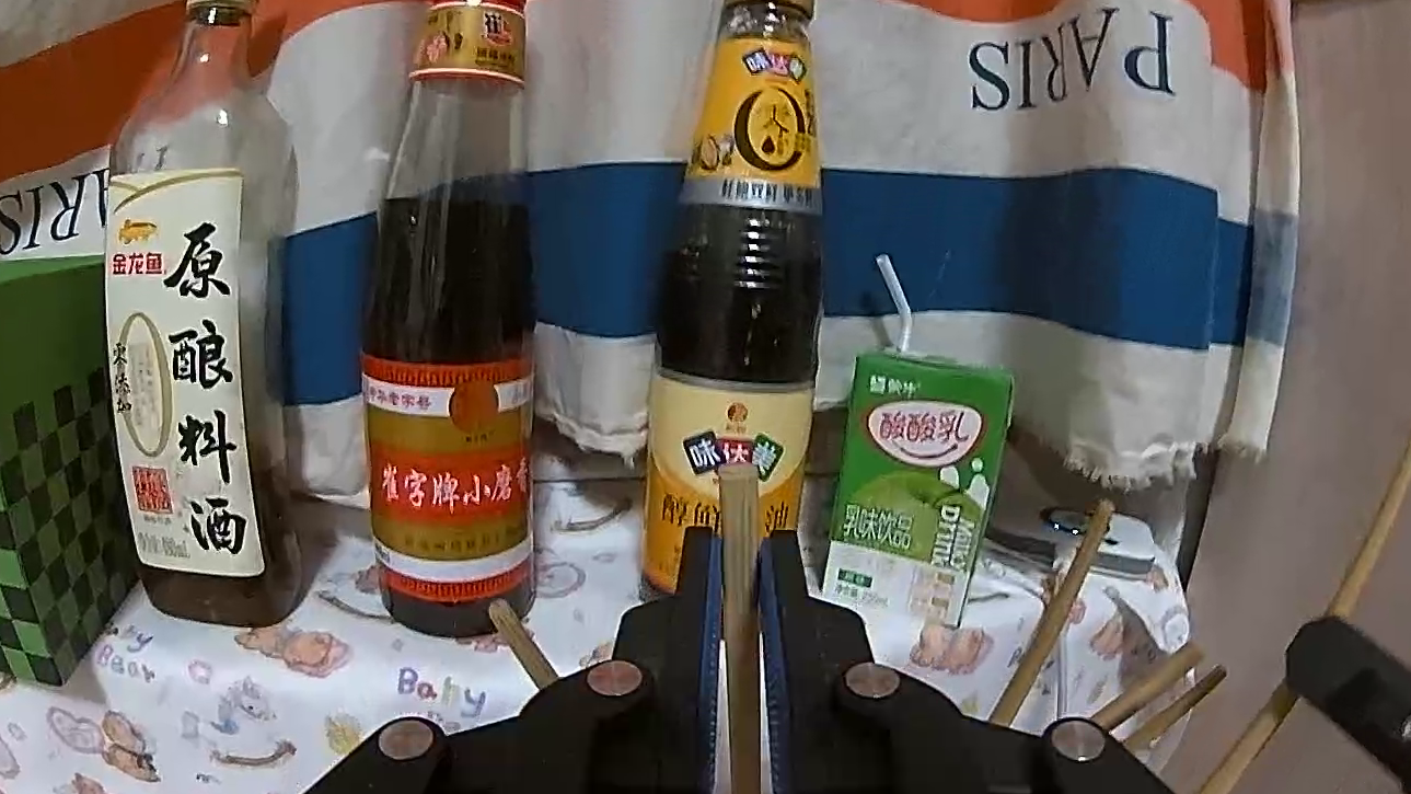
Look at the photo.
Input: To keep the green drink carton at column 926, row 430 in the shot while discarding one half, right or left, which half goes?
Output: left
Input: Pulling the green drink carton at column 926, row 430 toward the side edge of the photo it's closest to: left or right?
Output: right
